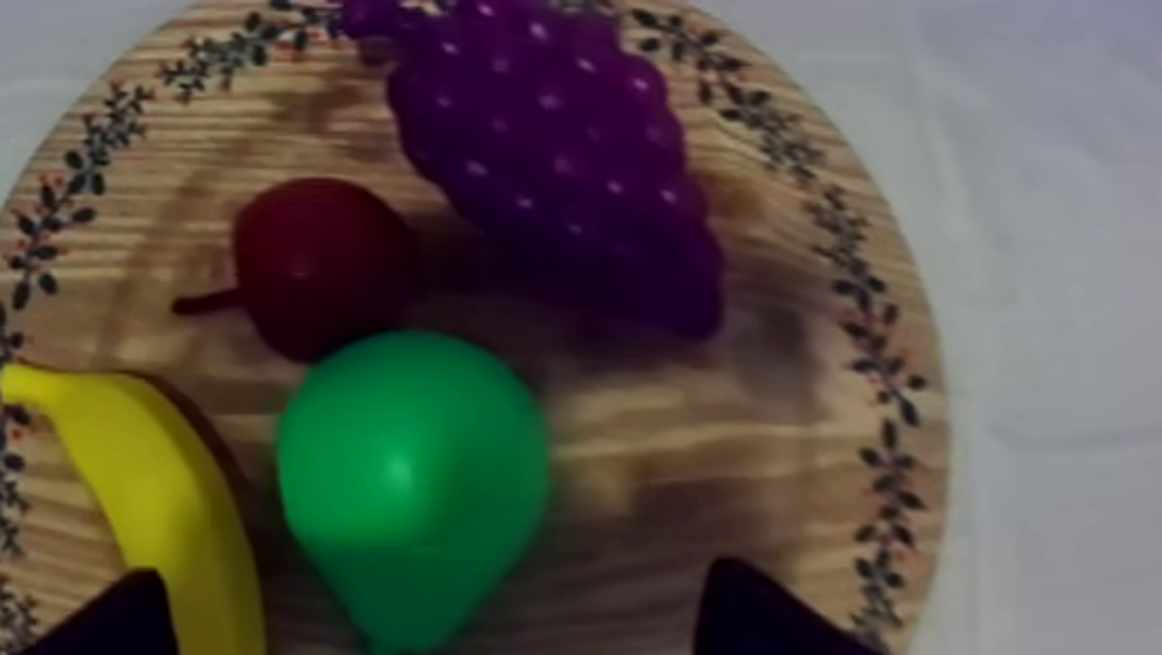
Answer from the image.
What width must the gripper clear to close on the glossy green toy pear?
approx. 6.2cm
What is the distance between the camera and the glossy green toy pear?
approx. 17.6cm
